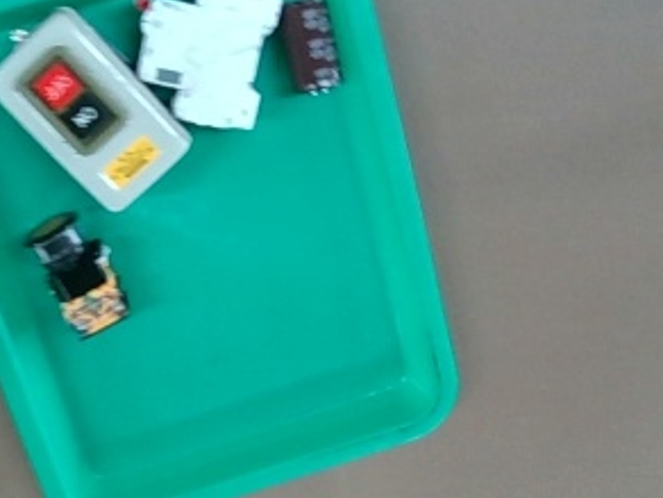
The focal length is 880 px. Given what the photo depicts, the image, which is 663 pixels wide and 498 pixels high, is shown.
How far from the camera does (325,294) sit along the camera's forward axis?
0.553m

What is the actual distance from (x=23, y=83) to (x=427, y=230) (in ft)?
0.852

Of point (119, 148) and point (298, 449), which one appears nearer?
point (119, 148)

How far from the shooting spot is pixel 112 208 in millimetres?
458

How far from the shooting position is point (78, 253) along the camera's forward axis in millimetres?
487

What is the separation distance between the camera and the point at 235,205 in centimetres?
52.3

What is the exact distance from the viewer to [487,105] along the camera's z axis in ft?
1.776

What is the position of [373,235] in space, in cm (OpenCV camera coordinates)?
(2.4, -0.9, 54.7)

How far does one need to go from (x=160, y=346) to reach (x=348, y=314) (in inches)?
4.70

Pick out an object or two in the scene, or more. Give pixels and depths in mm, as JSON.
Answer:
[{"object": "green tray", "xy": [264, 319], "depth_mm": 549}, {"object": "grey switch box", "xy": [85, 110], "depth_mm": 440}]

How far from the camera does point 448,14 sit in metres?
0.519

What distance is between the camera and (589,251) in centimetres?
58.7

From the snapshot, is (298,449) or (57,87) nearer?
(57,87)

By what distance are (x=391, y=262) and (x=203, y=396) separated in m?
0.146

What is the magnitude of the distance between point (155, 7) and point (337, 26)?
105 mm

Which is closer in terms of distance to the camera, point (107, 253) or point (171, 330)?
point (107, 253)

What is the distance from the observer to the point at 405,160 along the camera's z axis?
51.3cm

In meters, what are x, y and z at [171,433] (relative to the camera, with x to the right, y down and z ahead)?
(-0.103, 0.117, 0.560)
